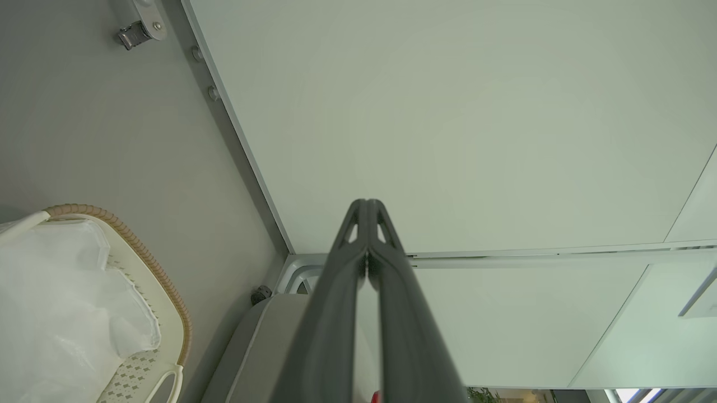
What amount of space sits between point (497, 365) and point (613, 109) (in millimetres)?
1221

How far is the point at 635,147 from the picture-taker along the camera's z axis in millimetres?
584

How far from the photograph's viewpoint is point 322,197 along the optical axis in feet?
2.615

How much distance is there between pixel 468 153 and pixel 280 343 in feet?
2.036

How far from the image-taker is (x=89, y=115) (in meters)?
0.423

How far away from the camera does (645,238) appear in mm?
729

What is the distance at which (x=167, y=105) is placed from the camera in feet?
1.889

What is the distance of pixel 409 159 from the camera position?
692 millimetres

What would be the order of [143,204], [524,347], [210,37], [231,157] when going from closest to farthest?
[143,204]
[210,37]
[231,157]
[524,347]

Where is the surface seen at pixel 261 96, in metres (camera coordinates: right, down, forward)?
(-0.233, -0.227, 0.643)

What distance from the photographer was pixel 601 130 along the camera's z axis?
0.575m

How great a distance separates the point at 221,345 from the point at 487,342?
1040mm

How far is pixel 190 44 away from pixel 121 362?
0.670m

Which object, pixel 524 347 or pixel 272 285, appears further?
pixel 524 347

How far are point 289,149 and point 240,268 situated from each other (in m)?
0.375

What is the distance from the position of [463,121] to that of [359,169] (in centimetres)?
27.6

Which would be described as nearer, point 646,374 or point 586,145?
point 586,145

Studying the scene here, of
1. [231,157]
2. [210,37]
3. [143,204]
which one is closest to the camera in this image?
[143,204]

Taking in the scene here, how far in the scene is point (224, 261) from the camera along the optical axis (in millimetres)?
720

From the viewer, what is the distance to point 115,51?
0.468m

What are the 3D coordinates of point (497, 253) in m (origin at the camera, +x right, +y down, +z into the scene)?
(0.430, 0.192, 0.857)

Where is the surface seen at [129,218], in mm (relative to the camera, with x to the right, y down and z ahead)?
(-418, 46, 482)
